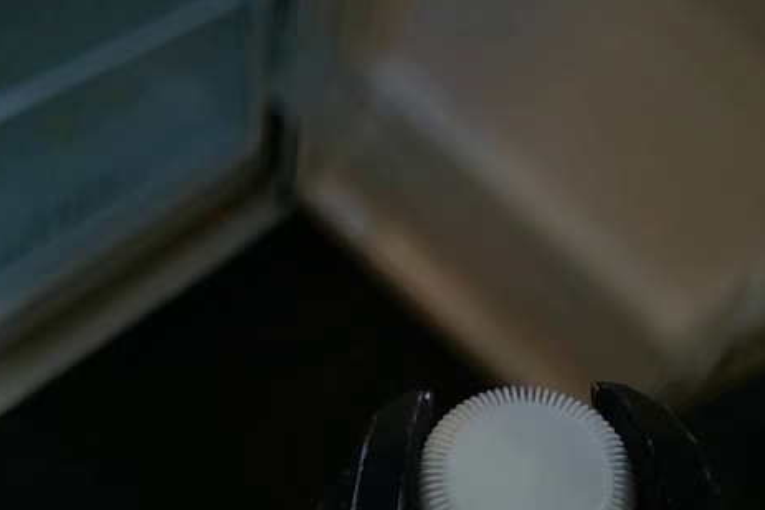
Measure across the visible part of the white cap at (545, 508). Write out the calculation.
Actual size: about 2.5 cm
Edge pixels: (422, 508), (631, 508)
Apparent size = 631 - 422 = 209 px
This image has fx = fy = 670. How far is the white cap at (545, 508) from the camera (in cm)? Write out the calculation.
Distance = focal length * actual size / apparent size = 670 * 2.5 / 209 = 8.0 cm
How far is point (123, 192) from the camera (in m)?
0.595
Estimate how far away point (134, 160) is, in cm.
57.2
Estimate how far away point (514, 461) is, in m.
0.083
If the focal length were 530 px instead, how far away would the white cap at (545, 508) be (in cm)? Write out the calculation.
Distance = focal length * actual size / apparent size = 530 * 2.5 / 209 = 6.3 cm
